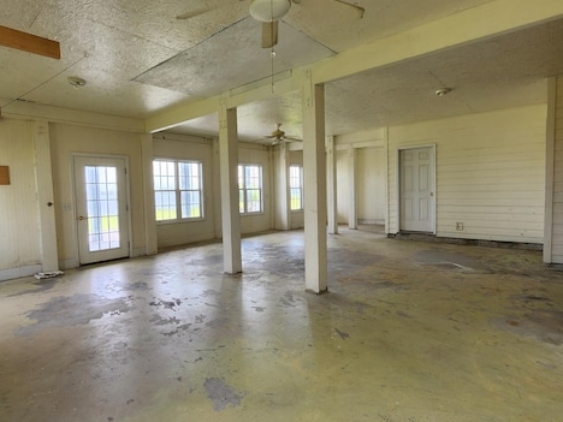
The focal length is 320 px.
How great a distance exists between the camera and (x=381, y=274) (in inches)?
184

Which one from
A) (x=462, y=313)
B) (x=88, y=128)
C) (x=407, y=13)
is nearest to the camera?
(x=407, y=13)

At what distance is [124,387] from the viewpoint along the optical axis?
84.7 inches

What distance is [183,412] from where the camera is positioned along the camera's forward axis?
189 centimetres

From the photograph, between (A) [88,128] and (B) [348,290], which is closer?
(B) [348,290]

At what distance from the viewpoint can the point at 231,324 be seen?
3118 millimetres

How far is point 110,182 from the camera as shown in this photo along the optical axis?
246 inches

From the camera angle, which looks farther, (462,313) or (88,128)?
(88,128)

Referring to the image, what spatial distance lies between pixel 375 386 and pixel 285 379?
1.95ft

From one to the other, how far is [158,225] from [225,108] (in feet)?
12.7

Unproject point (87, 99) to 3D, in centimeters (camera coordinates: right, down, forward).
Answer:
(-301, -174, 499)

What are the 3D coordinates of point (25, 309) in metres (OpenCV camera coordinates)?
(-2.92, 1.13, 3.70)

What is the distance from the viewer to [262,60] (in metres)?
3.62

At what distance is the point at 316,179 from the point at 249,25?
5.71ft

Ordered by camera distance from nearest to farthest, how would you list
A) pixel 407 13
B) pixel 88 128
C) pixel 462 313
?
1. pixel 407 13
2. pixel 462 313
3. pixel 88 128

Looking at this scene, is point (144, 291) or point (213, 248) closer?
point (144, 291)

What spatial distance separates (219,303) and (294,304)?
862 mm

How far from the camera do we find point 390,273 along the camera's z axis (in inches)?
186

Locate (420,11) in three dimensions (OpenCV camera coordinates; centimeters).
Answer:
(116, -167, 266)

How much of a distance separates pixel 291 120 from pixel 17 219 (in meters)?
5.06

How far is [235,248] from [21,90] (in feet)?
12.3

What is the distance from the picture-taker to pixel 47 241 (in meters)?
5.39

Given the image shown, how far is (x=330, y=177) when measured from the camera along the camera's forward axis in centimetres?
904
